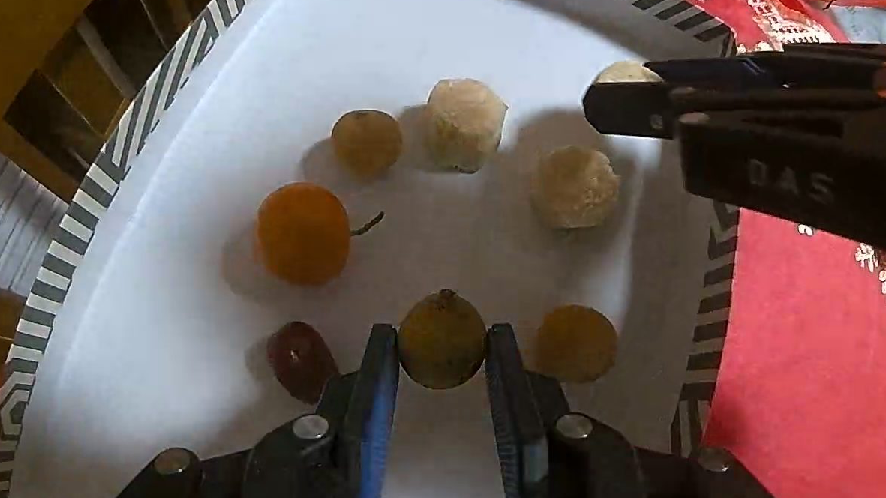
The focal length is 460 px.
**Question:** Does the tan fruit at (x=365, y=142) fall short of being as close to the camera as the brown-green round fruit at (x=443, y=344)?
**Answer:** yes

**Question:** If the yellowish fruit at (x=575, y=342) stays put and the dark red fruit at (x=296, y=361) is nudged so they separate, which way is the dark red fruit at (x=296, y=361) nudged, left or right, as the camera sees it?
**Answer:** left

**Question:** If you had to point to where the dark red fruit at (x=296, y=361) is, would you point right or left of centre?
**Answer:** left

**Question:** Trimming one side off the image so that the white tray at (x=199, y=44) stays in, which side goes, the left or right?
**Answer:** right

**Question:** Suppose the yellowish fruit at (x=575, y=342) is rotated so it points at the tan fruit at (x=365, y=142). Does it then point right or left in the camera's view?
**Answer:** left

